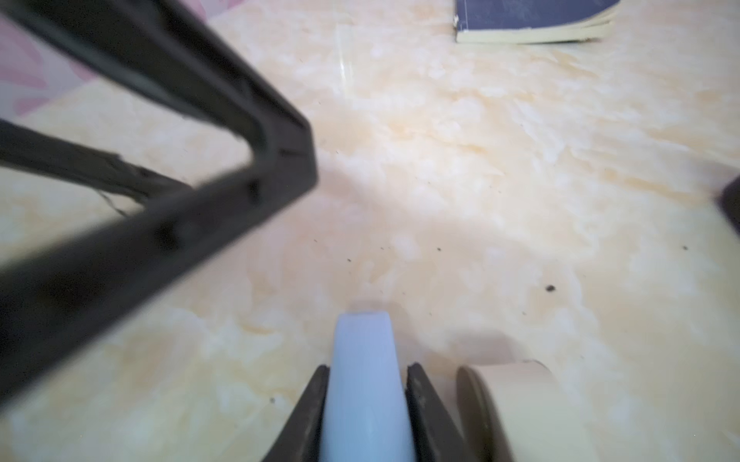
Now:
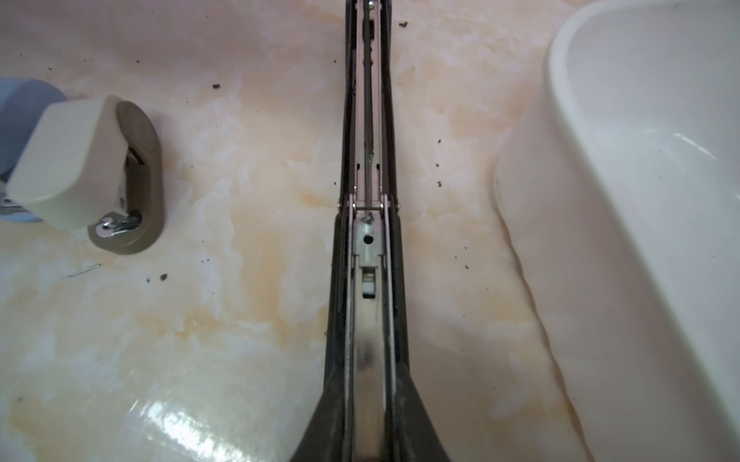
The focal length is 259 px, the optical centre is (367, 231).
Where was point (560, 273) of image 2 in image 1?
out of view
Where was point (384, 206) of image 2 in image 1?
moved
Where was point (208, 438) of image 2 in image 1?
out of view
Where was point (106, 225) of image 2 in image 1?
out of view
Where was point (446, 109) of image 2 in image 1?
out of view
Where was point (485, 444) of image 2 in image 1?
out of view
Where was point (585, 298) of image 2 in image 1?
out of view
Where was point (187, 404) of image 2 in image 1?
out of view
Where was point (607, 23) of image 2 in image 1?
out of view
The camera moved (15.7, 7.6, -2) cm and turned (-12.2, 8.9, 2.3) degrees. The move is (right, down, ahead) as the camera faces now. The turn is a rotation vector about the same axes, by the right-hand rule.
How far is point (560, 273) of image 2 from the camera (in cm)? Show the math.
In image 1: out of view, so can't triangulate
Estimated depth ≈ 9.6 cm
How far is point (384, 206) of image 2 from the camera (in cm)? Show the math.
In image 1: it moved, so can't triangulate
Estimated depth ≈ 10.1 cm
